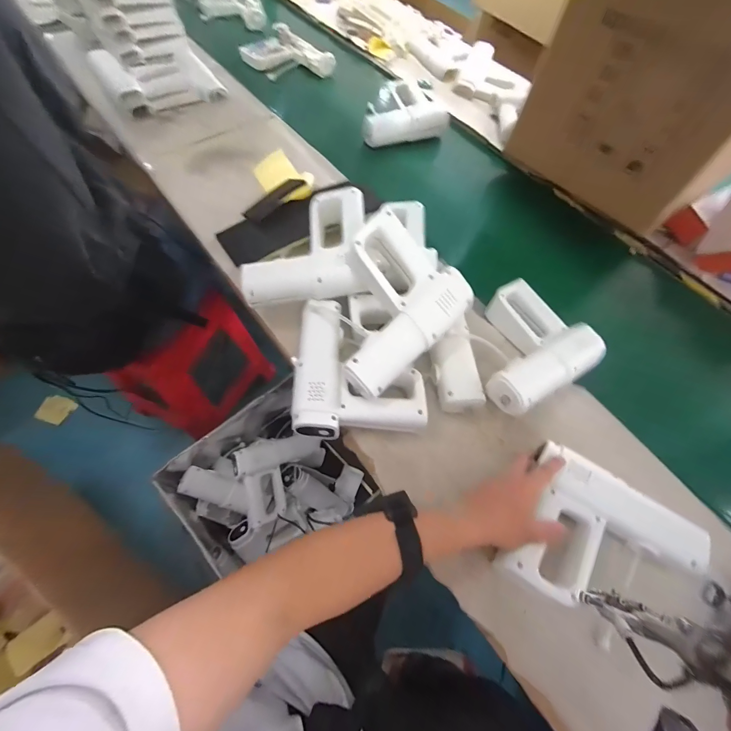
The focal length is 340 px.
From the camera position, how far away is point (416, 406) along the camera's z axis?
1.535 ft

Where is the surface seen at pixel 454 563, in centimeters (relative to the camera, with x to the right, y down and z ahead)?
(11.3, 25.1, 43.5)

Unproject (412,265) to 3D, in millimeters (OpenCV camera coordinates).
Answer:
(66, -142, 487)

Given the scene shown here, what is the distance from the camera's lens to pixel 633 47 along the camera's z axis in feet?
1.88

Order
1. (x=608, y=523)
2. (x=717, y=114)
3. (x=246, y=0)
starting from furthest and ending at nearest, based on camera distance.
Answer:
(x=246, y=0)
(x=717, y=114)
(x=608, y=523)

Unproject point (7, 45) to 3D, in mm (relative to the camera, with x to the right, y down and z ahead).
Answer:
(-511, -456, 489)

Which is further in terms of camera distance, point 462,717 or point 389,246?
point 462,717

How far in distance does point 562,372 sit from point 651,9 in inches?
23.23

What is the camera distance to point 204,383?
0.98 meters

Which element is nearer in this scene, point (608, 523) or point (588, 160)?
point (608, 523)

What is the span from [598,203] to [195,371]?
103.7 centimetres

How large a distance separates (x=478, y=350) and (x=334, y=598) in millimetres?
381

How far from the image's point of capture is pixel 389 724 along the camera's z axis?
0.71 m

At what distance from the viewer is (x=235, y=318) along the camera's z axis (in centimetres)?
96.4

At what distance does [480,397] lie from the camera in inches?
19.18

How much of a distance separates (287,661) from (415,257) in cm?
57.3

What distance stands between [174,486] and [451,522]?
0.67m

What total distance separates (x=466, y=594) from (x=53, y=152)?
94.5 centimetres

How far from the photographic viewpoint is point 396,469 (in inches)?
18.92

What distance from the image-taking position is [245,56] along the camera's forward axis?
1.00m

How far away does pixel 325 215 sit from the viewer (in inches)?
22.92

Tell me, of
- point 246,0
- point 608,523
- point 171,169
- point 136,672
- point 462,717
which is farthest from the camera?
point 246,0

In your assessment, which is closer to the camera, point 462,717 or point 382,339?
point 382,339
